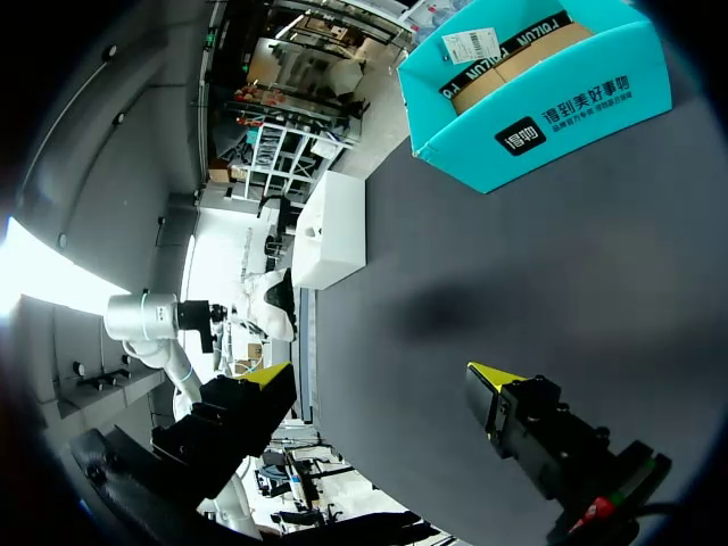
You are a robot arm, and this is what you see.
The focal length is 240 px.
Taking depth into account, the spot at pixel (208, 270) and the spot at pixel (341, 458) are 427.3 cm apart.
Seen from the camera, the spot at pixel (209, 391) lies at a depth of 6.3 cm.
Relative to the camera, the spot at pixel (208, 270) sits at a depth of 394.3 cm.
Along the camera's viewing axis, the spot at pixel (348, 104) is 320.2 cm out.
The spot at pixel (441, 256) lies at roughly 43.9 cm from the camera.
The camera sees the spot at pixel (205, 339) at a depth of 39.0 cm.
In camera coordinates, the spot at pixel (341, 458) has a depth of 171.1 cm.
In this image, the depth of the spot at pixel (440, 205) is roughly 45.2 cm.
